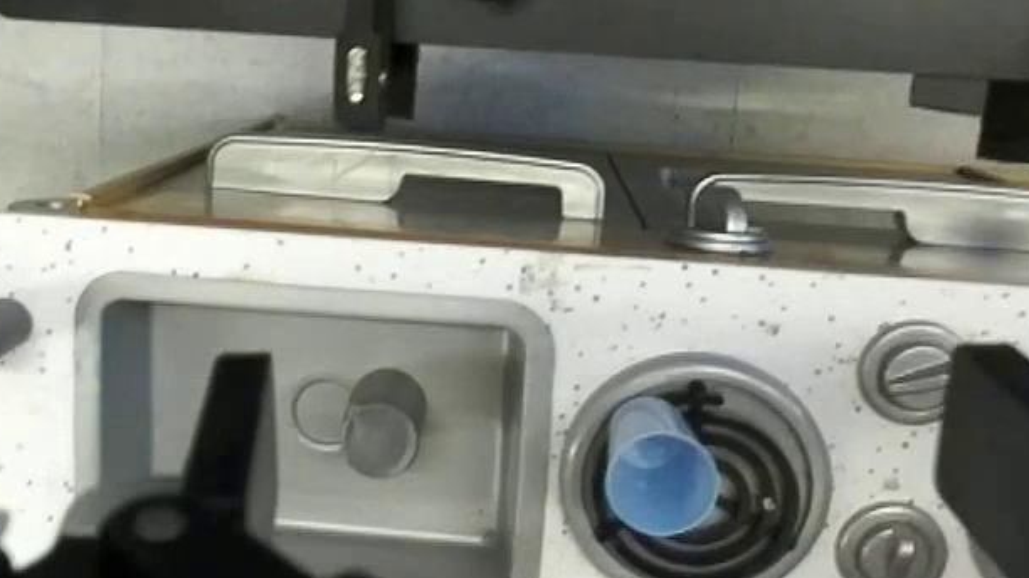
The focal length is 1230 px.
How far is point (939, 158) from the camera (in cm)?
106.6
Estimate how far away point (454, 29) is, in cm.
47.9
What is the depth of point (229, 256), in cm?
64.4
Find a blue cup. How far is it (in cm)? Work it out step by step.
Pixel: (663, 474)
Endpoints: (607, 467), (715, 467)
Apparent size = 715 - 607 = 108 px
Real size ≈ 4.8 cm
Depth = focal length × real size / apparent size = 1230 × 4.8 / 108 = 54.7 cm
